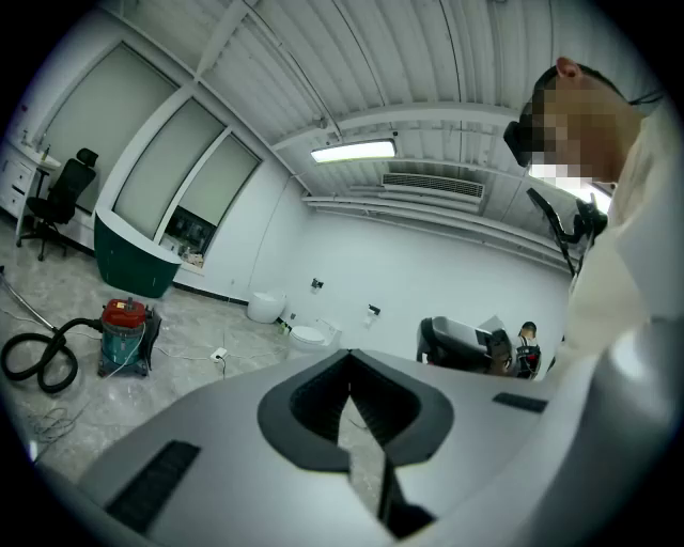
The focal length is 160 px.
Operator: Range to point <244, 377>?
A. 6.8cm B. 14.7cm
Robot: A
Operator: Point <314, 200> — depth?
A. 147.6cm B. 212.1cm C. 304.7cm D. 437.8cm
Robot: C
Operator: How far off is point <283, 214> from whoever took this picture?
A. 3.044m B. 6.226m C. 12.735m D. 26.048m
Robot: A
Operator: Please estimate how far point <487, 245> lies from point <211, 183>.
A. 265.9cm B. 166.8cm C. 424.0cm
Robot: C
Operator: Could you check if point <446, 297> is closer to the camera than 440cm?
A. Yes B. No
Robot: A
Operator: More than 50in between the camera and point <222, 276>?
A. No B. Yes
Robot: B
